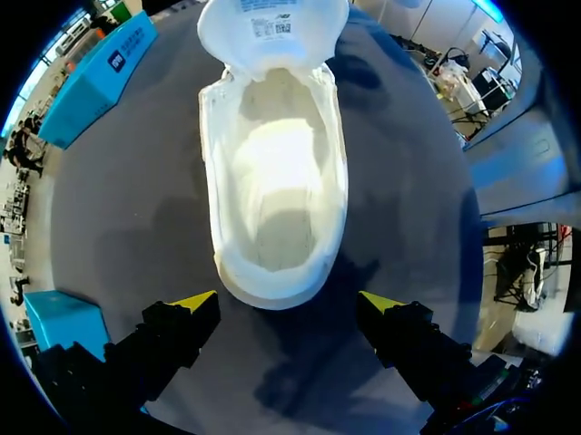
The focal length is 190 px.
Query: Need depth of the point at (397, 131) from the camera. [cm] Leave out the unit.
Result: 20.4
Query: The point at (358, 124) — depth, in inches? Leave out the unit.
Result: 8.1
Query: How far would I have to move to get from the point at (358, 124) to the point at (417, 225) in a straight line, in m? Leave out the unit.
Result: 0.142
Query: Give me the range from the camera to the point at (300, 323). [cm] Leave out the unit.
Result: 18.0
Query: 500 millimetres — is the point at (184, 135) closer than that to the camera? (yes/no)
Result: Yes
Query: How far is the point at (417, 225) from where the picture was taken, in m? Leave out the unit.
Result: 0.190
